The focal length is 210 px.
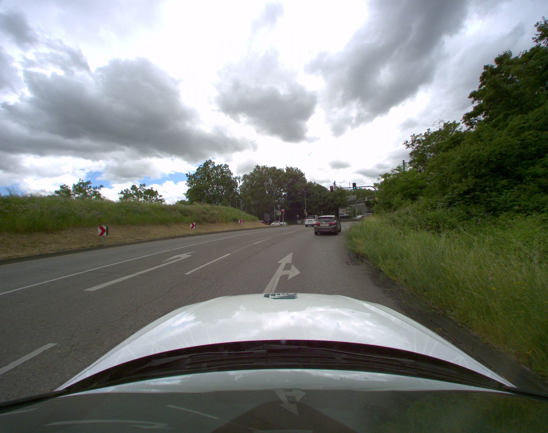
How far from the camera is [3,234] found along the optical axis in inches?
355

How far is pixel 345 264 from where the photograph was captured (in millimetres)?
6508

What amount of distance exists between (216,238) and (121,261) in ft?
24.4

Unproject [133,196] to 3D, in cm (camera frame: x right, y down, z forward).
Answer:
(-2735, -358, 3897)

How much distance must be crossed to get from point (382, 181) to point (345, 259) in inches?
931

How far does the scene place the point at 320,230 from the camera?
1522 cm

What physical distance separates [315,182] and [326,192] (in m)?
9.72

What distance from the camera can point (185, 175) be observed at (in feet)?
166

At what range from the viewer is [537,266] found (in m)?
2.95

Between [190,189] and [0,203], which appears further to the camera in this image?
[190,189]

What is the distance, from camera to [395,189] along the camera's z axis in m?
24.4

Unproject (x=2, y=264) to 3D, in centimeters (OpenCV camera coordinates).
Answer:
(-899, 159, 670)

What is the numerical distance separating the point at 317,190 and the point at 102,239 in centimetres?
5638

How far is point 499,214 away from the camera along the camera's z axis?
7889mm

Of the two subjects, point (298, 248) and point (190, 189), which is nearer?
point (298, 248)

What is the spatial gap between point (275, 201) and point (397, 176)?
41.0 meters

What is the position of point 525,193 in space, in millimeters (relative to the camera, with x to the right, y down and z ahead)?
(9051, -799, 7498)

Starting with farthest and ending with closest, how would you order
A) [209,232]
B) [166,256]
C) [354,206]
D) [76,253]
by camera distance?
[354,206]
[209,232]
[76,253]
[166,256]

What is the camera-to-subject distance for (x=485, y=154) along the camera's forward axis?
8216 mm

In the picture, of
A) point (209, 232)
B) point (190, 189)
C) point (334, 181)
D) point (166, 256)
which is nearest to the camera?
point (166, 256)

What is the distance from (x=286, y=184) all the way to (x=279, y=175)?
11.9ft

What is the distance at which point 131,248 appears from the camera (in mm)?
10301
